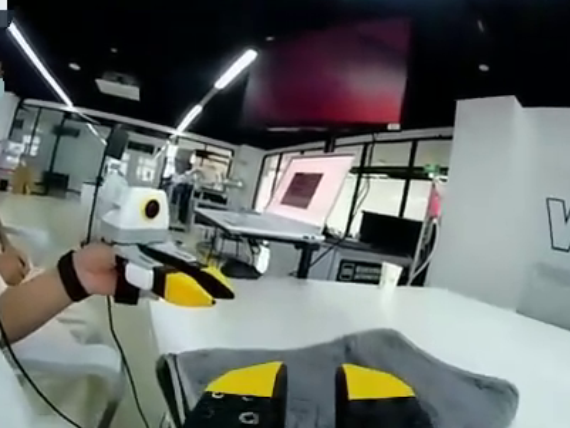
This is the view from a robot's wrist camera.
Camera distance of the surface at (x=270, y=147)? around 556.0 centimetres
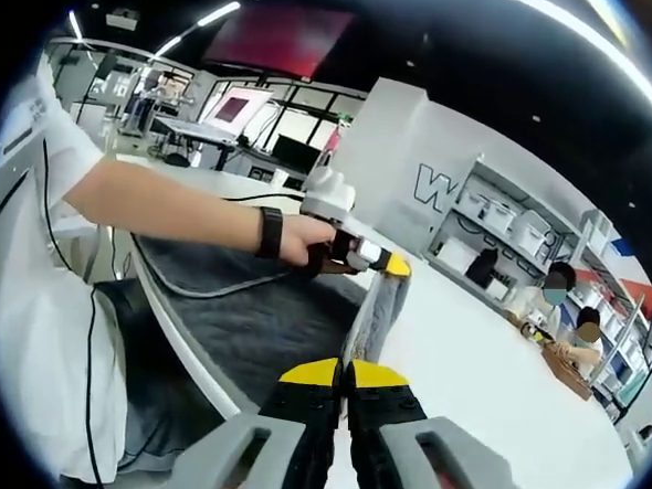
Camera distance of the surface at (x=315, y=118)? around 396.8 centimetres
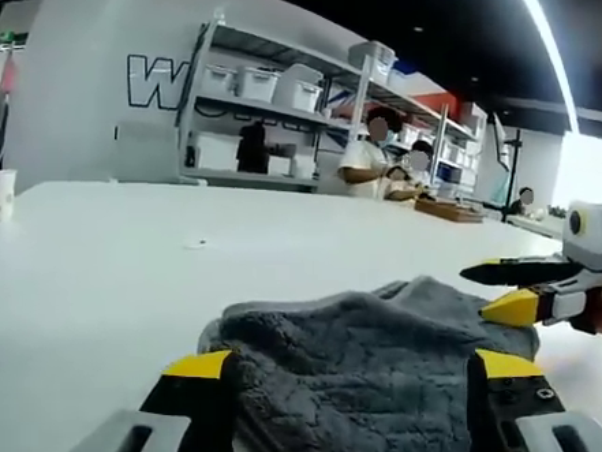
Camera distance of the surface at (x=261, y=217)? around 66.3 centimetres
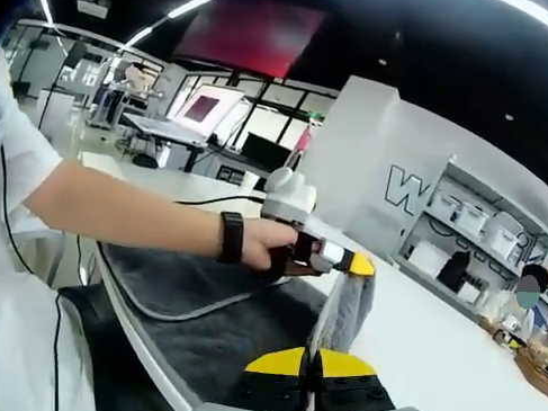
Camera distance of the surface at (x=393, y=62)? around 228.1 centimetres
